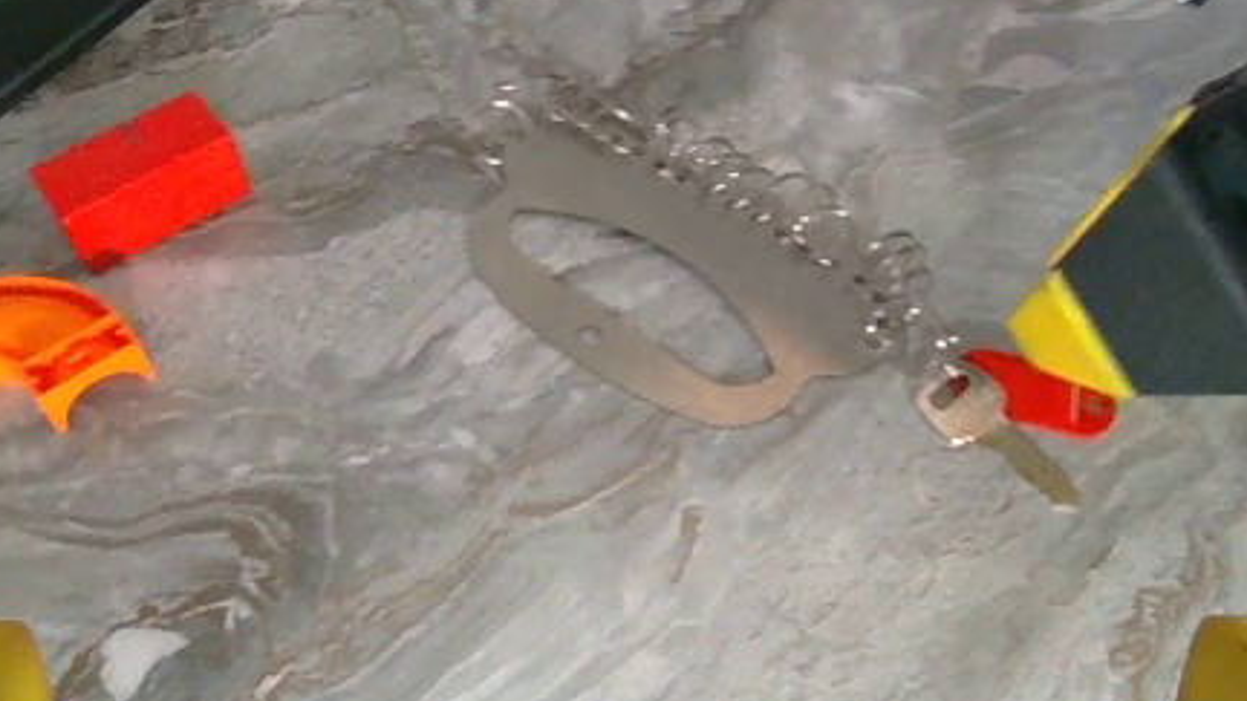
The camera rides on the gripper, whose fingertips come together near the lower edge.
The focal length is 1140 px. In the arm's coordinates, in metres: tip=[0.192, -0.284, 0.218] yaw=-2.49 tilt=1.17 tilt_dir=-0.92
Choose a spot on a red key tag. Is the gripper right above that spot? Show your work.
Red key tag: at (1043, 402)
Going straight down, the gripper lands: below the image
Offset right in the image ≈ 0.131 m
Offset up in the image ≈ 0.157 m
Image right, in the arm's axes = (cos(yaw), sin(yaw)) = (cos(-2.49), sin(-2.49)) = (-0.795, -0.606)
Image up, in the arm's axes = (-sin(yaw), cos(yaw)) = (0.606, -0.795)
Move = offset right · image right + offset up · image up = 0.131 · (-0.795, -0.606) + 0.157 · (0.606, -0.795) = (-0.009, -0.204) m
Goal = tip + move = (0.192, -0.284) + (-0.009, -0.204) = (0.183, -0.488) m
Distance to move = √((-0.009)² + (-0.204)²) = 0.204 m
Lined up (within 0.02 m)? 0.204 ≥ 0.02, so no
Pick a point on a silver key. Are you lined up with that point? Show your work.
Silver key: at (959, 402)
Going straight down, the gripper lands: below the image
Offset right in the image ≈ 0.107 m
Offset up in the image ≈ 0.159 m
Image right, in the arm's axes = (cos(yaw), sin(yaw)) = (cos(-2.49), sin(-2.49)) = (-0.795, -0.606)
Image up, in the arm's axes = (-sin(yaw), cos(yaw)) = (0.606, -0.795)
Move = offset right · image right + offset up · image up = 0.107 · (-0.795, -0.606) + 0.159 · (0.606, -0.795) = (0.011, -0.191) m
Goal = tip + move = (0.192, -0.284) + (0.011, -0.191) = (0.203, -0.475) m
Distance to move = √(0.011² + (-0.191)²) = 0.191 m
Lined up (within 0.02 m)? 0.191 ≥ 0.02, so no
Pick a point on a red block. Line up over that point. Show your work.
Red block: at (157, 174)
Going straight down, the gripper lands: below the image
Offset right in the image ≈ -0.143 m
Offset up in the image ≈ 0.226 m
Image right, in the arm's axes = (cos(yaw), sin(yaw)) = (cos(-2.49), sin(-2.49)) = (-0.795, -0.606)
Image up, in the arm's axes = (-sin(yaw), cos(yaw)) = (0.606, -0.795)
Move = offset right · image right + offset up · image up = -0.143 · (-0.795, -0.606) + 0.226 · (0.606, -0.795) = (0.251, -0.093) m
Goal = tip + move = (0.192, -0.284) + (0.251, -0.093) = (0.443, -0.377) m
Distance to move = √(0.251² + (-0.093)²) = 0.268 m
Lined up already (within 0.02 m)? 0.268 ≥ 0.02, so no
